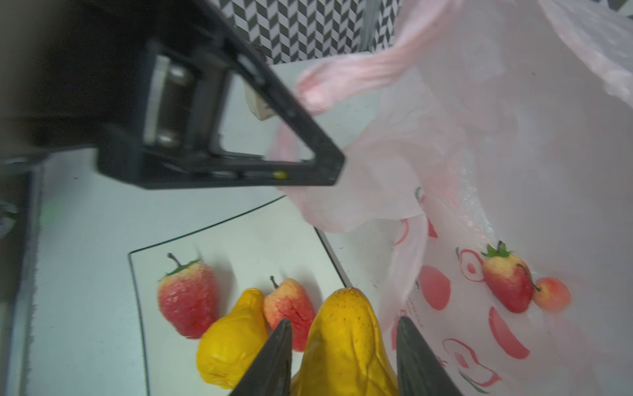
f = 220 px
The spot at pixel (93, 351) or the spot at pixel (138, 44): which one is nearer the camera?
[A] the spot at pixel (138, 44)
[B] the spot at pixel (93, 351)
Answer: A
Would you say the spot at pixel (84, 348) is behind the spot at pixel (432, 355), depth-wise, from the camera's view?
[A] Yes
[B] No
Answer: A
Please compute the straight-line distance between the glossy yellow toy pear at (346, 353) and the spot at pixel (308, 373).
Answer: 1.6 centimeters
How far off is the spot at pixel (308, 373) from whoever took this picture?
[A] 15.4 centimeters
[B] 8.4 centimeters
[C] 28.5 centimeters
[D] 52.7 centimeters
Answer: B
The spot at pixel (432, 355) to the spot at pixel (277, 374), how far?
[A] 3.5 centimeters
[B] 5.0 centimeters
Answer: B
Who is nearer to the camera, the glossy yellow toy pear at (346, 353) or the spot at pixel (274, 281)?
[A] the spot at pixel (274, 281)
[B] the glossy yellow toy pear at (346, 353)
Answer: B
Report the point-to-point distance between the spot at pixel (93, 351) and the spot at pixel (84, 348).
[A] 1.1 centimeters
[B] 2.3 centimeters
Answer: A
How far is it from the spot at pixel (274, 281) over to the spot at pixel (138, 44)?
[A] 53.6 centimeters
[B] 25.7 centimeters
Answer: B
